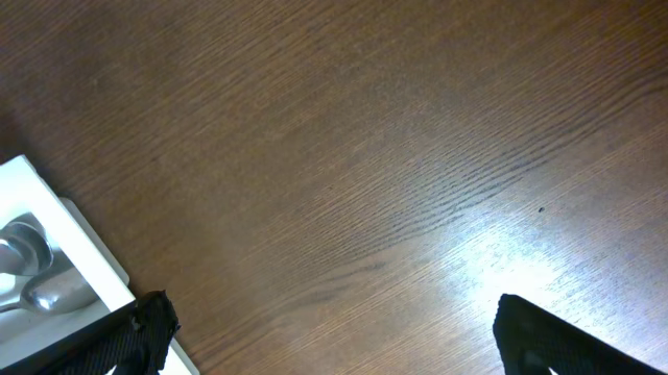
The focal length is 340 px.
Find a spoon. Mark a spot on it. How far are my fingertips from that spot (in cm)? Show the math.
Where the fingertips would meet: pixel (330, 310), depth ≈ 9.5 cm
Spoon: pixel (56, 292), depth ≈ 24.8 cm
Forward = object depth - fingertip depth = 24.8 - 9.5 = 15.3 cm
Right of the fingertips ≈ -20.3 cm
Down from the fingertips ≈ 4.4 cm
Distance = √(forward² + right² + down²) = √(15.3² + (-20.3)² + 4.4²) = 25.8 cm
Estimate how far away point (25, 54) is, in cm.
23.2
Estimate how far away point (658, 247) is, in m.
0.297
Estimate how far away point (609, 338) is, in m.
0.312
